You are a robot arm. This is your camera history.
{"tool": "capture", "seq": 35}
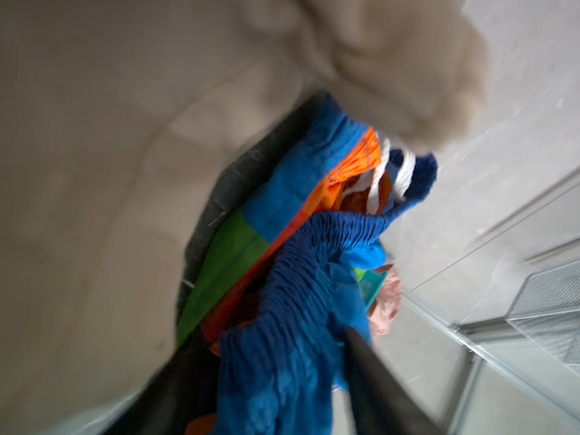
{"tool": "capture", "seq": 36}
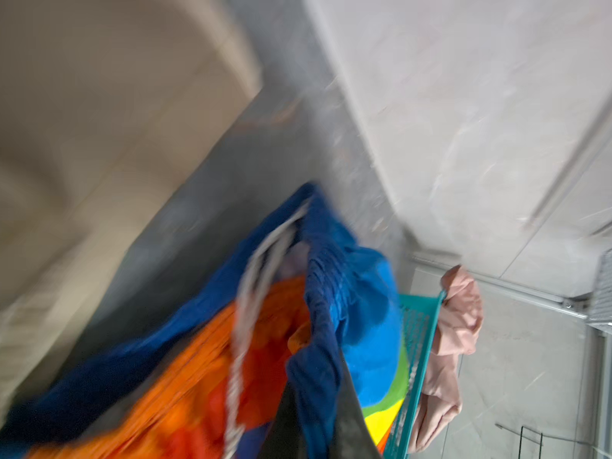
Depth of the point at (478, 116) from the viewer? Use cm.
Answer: roughly 24.6 centimeters
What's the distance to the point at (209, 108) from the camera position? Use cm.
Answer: roughly 10.8 centimeters
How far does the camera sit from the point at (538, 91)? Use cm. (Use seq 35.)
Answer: roughly 30.5 centimeters
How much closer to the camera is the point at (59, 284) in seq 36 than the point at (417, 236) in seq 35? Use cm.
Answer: 54.3 centimeters
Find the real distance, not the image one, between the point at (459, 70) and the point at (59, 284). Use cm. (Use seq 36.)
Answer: roughly 28.9 centimeters
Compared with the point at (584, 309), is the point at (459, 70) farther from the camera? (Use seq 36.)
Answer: no
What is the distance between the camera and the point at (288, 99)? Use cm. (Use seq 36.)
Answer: roughly 18.9 centimeters
